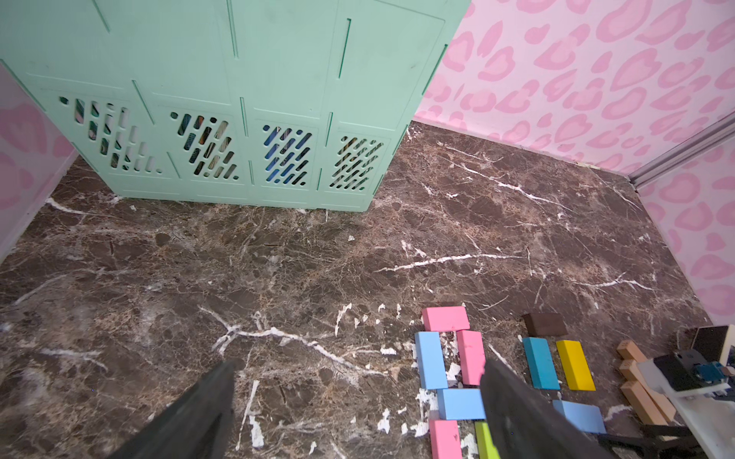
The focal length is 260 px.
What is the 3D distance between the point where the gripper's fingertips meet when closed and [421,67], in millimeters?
225

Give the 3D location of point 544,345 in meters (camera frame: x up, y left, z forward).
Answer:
(-0.154, -0.262, 0.364)

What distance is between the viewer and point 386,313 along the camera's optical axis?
13.47 inches

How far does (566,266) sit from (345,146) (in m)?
0.46

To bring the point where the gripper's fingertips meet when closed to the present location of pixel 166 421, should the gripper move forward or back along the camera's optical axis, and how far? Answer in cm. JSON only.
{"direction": "back", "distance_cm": 3.0}

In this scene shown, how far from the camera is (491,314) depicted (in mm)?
383

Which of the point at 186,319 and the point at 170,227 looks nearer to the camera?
the point at 186,319

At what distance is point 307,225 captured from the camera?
37.1cm

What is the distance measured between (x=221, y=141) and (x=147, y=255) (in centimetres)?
15.8

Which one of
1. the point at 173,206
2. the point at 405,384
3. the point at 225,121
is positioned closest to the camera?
the point at 225,121

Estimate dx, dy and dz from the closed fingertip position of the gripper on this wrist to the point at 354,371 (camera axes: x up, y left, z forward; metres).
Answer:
(-0.106, 0.006, 0.205)

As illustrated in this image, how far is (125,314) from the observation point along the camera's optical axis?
0.27 meters

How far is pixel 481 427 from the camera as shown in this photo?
29.7cm

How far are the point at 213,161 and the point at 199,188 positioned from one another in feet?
0.18

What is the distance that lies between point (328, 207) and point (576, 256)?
1.556 ft

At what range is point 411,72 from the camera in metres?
0.22

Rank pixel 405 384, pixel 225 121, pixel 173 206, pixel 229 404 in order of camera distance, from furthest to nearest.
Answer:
pixel 173 206 > pixel 405 384 > pixel 225 121 > pixel 229 404

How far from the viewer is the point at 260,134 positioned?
26.3 cm

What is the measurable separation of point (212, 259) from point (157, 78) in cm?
18.6

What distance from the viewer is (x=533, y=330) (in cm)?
38.0

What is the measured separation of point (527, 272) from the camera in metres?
0.44

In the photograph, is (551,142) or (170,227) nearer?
(170,227)

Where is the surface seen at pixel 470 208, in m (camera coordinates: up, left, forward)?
(0.035, -0.203, 0.471)

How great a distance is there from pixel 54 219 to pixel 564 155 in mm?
937

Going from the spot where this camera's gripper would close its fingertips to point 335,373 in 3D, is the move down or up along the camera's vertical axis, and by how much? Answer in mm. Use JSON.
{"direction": "down", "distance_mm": 105}

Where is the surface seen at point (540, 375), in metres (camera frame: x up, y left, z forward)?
(-0.183, -0.242, 0.342)

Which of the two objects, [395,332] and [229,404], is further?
[395,332]
